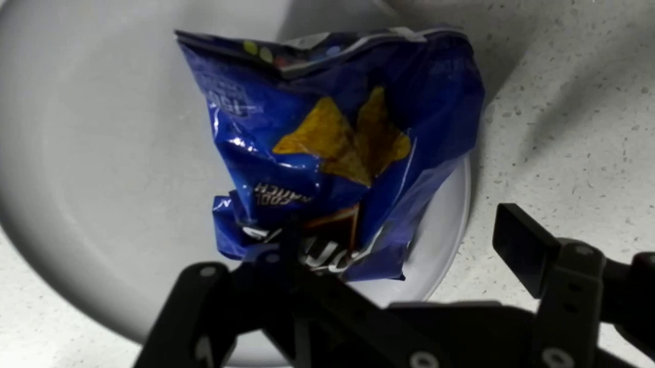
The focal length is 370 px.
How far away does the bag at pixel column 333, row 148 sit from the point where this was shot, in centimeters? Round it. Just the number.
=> 14
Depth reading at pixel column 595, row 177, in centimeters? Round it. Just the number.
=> 20
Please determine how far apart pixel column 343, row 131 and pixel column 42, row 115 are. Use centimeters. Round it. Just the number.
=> 17
